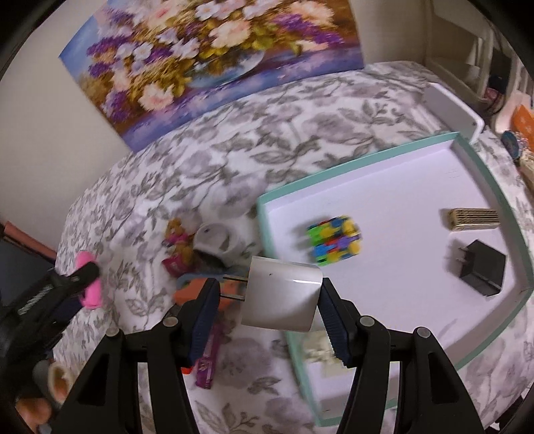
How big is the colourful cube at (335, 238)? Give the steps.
Physical size ~ 3.6 cm
Edges: (329, 219), (342, 259)
Size in the image = sqrt((342 - 329)**2 + (259 - 219)**2) = 42 px
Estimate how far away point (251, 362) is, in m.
0.174
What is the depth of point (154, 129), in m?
0.387
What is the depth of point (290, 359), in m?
0.165
